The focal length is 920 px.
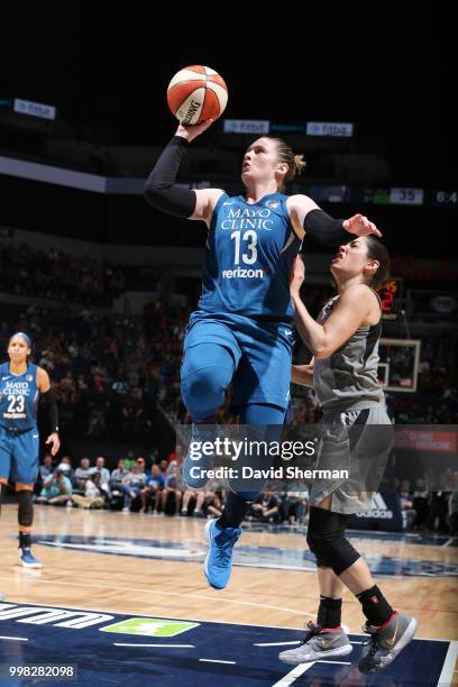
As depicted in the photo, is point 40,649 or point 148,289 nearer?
point 40,649

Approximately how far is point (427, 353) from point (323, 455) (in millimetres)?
25189

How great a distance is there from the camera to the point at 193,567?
10.1 metres

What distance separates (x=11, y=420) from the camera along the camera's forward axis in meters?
8.99

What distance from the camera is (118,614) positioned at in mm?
6578

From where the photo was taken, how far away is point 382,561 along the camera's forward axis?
11914 millimetres

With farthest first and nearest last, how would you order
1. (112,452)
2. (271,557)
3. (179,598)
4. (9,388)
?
(112,452) → (271,557) → (9,388) → (179,598)

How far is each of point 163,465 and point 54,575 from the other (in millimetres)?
11175

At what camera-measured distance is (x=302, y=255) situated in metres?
33.2

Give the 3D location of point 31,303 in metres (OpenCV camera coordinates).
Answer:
(-6.63, -1.34, 31.02)

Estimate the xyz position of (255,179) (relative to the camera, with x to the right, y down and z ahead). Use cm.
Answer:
(14, -88, 493)

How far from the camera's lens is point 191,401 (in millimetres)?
4562

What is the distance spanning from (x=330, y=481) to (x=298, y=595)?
12.2 ft

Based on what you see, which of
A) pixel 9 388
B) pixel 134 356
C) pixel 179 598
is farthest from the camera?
pixel 134 356

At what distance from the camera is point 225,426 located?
4.74m

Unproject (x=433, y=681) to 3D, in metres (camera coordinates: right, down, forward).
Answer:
(1.11, 1.84, 5.00)

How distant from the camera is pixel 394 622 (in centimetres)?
491

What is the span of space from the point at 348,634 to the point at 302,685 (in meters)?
1.57

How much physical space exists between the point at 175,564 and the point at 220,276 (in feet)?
20.5

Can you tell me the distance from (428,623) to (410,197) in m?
27.6

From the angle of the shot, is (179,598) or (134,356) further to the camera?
(134,356)

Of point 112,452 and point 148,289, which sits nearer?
point 112,452

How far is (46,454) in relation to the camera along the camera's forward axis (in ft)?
70.2
